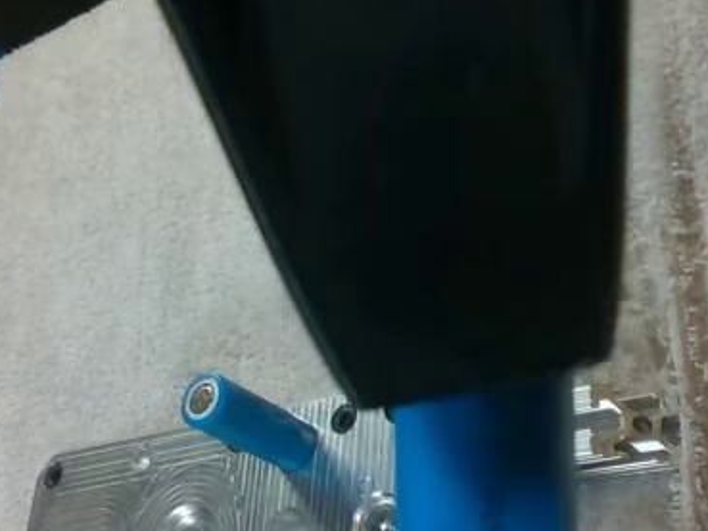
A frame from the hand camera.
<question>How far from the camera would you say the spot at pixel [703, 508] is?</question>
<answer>Approx. 35.5 cm.</answer>
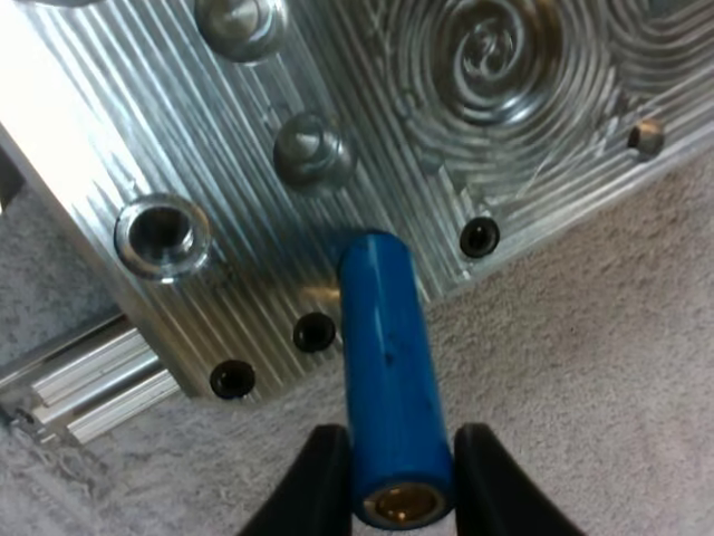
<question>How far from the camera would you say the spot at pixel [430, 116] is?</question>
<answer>Approx. 15.1 cm.</answer>
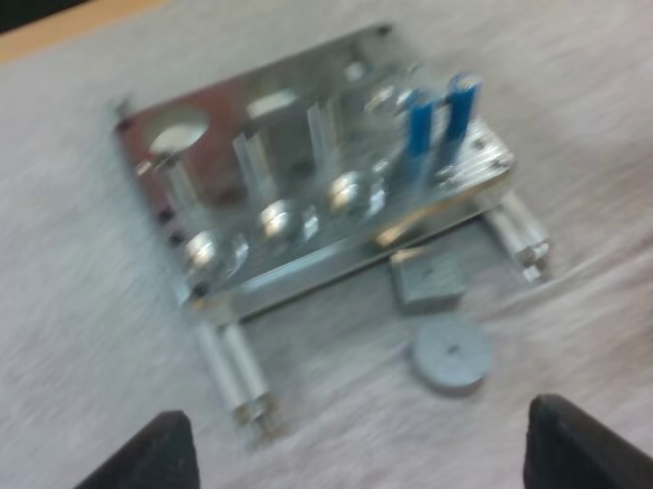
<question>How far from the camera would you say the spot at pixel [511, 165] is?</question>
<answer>Approx. 43.4 cm.</answer>
